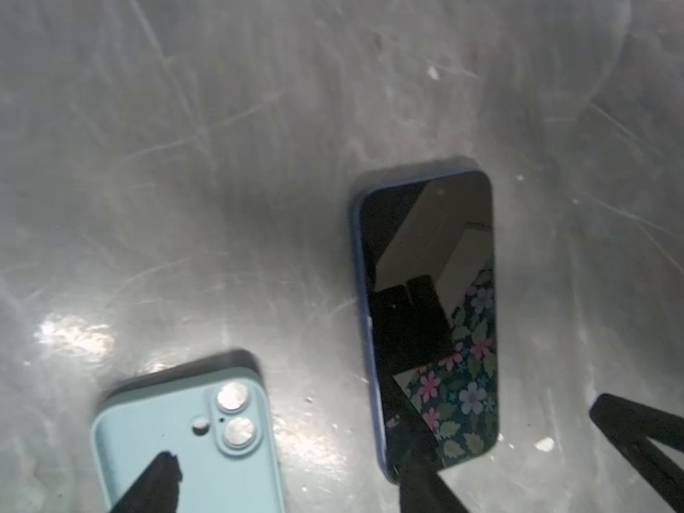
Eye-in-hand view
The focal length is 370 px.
Find the real distance, not the image one, between the spot at pixel (561, 465) and the spot at pixel (476, 449). Answer in centimetres. Digits only.
7.2
please estimate depth for the spot at pixel (345, 371)
Answer in centimetres. Digits only.
18.3
At what distance from the camera does the spot at pixel (327, 28) appear? Answer in centimetres. Digits only.
15.6
I want to know how far the spot at pixel (561, 465) is from the camera. Answer in centimetres. Digits only.
25.1
Between the spot at pixel (379, 512) and the spot at pixel (307, 128), what's the distance? Answer in centimetres. Digits only.
19.4
Please tell me the depth of the spot at pixel (307, 128) as seen from the camera. Answer in centimetres. Digits only.
15.9
So how far away from us is the spot at pixel (379, 512) in this picture? Answer in centimetres. Digits only.
20.3
